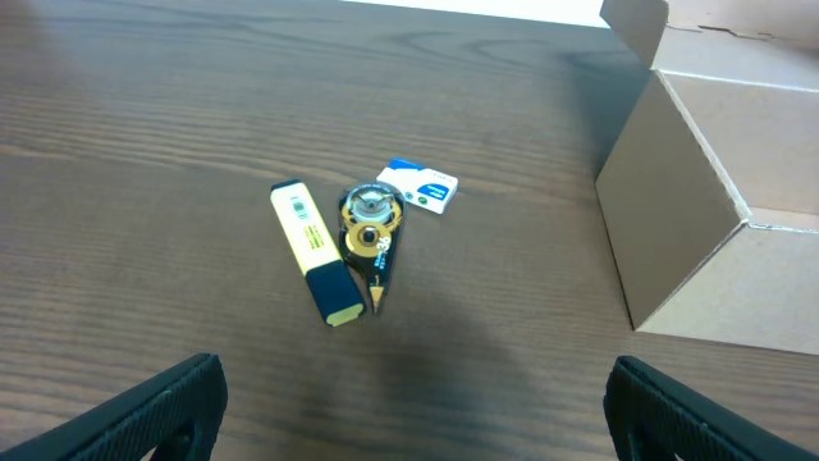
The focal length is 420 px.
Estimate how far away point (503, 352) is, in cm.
23.6
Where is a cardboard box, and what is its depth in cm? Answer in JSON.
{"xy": [709, 178], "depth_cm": 20.0}
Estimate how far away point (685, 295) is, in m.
0.217
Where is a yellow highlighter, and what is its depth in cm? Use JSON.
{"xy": [337, 295], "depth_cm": 23.6}
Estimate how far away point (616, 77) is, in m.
0.462
